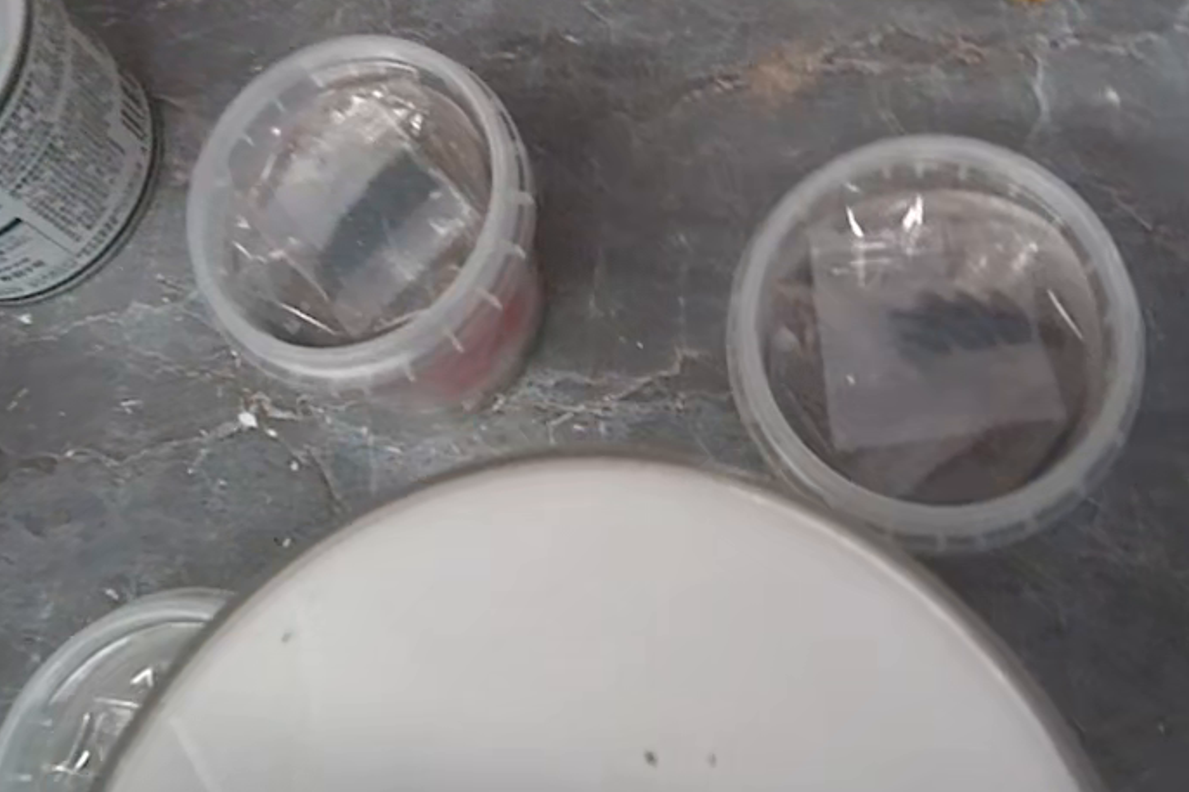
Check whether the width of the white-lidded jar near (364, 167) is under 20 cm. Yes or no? yes
